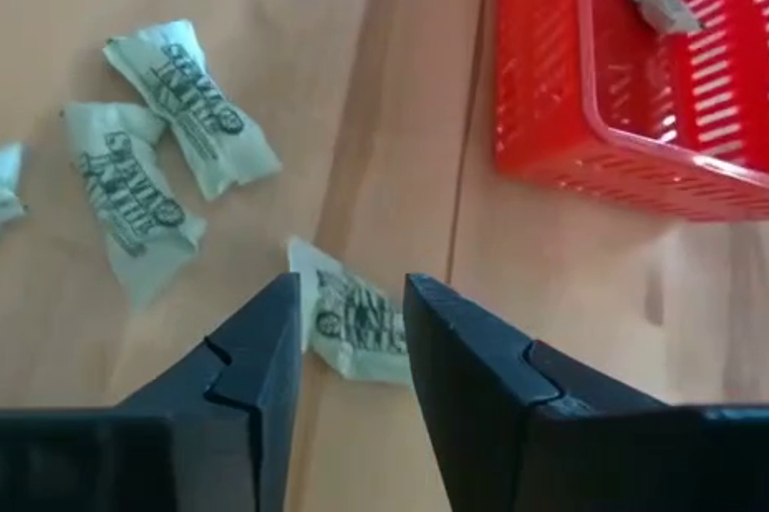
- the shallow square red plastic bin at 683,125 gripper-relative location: Right by 136 mm, then up by 13 mm, then forward by 115 mm.
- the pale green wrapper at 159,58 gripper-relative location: Left by 54 mm, then up by 42 mm, then forward by 60 mm.
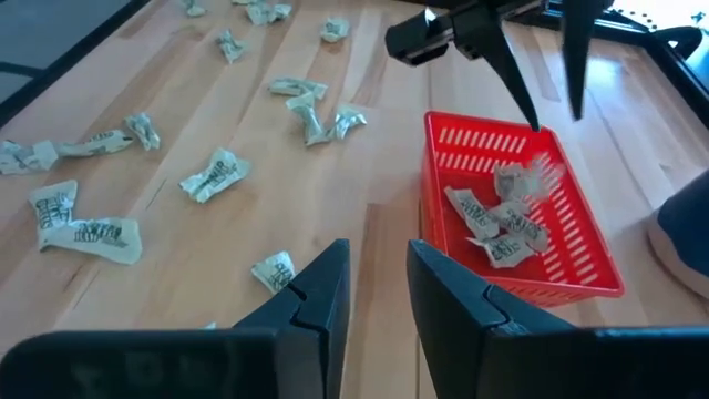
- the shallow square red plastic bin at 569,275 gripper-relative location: Right by 141 mm, then down by 83 mm, then forward by 119 mm.
